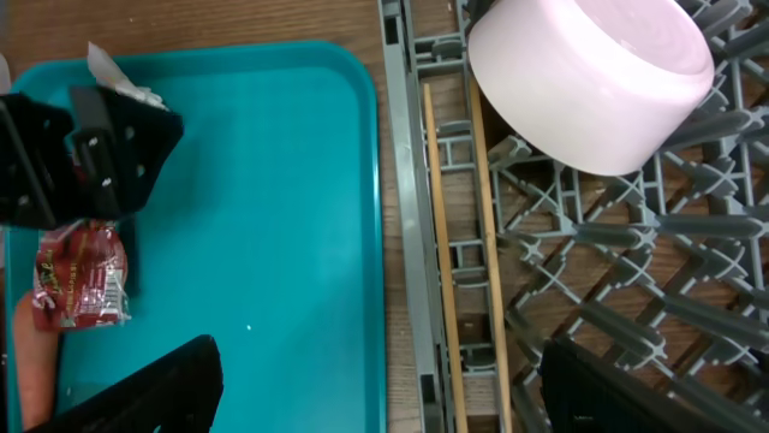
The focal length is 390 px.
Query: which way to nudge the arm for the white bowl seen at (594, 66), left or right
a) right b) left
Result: a) right
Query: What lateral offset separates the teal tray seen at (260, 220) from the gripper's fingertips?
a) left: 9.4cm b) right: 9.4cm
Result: a) left: 9.4cm
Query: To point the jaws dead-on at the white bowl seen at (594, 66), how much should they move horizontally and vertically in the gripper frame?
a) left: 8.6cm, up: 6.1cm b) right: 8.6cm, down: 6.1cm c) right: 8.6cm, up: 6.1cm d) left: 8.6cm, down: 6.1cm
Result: c) right: 8.6cm, up: 6.1cm
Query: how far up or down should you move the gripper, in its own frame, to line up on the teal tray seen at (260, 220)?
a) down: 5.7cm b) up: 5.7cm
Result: a) down: 5.7cm
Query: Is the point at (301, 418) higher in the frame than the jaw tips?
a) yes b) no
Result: b) no
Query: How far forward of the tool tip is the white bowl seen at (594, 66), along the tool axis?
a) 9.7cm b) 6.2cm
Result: a) 9.7cm
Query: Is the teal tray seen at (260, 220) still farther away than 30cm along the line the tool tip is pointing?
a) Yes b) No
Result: b) No
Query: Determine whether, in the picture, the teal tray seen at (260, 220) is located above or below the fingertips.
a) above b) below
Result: a) above
